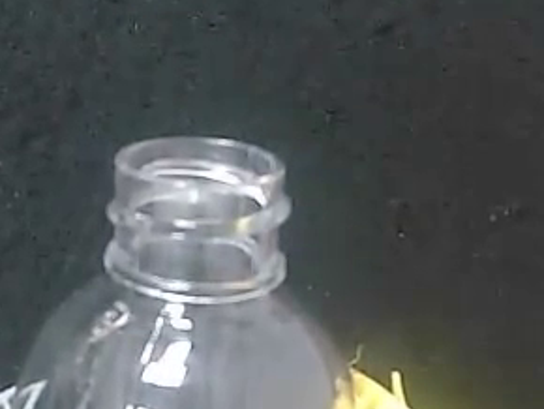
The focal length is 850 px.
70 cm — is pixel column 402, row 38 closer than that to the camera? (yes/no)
Yes

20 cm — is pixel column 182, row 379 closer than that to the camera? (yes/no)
Yes

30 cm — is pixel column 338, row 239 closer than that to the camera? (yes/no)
Yes

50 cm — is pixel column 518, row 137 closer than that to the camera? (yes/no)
Yes

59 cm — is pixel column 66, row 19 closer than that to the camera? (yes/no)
Yes

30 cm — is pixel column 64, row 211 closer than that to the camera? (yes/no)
Yes

